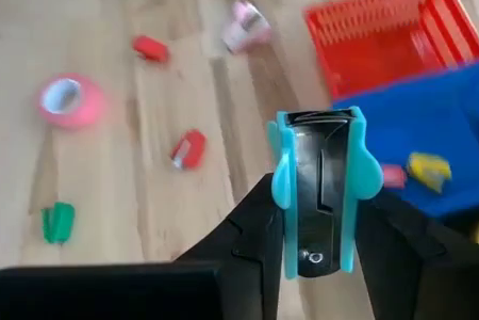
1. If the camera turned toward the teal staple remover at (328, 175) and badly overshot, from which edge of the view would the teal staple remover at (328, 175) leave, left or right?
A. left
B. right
A.
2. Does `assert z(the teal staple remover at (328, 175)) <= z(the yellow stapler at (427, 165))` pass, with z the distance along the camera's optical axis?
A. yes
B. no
A.
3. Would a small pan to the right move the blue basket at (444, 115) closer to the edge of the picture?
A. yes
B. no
B.
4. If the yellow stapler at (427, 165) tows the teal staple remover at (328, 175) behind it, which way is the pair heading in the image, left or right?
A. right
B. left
A.
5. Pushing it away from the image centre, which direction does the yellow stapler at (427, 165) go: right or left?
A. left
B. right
B.
